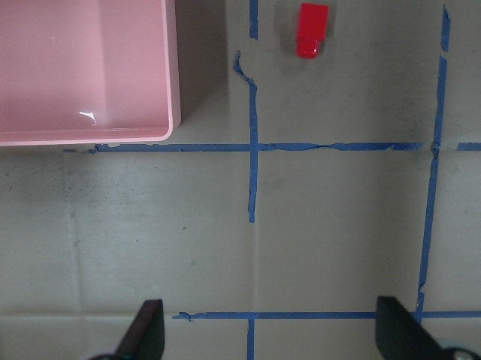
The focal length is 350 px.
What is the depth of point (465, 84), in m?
0.441
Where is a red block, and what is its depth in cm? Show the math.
Position in the image: (311, 28)
Opposite edges: (297, 29), (325, 33)
Apparent size = √((325 − 297)² + (33 − 29)²) = 28 px
Real size ≈ 3.3 cm
Depth = focal length × real size / apparent size = 350 × 3.3 / 28 = 41.2 cm
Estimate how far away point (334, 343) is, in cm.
50.4
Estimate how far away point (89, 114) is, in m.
0.447
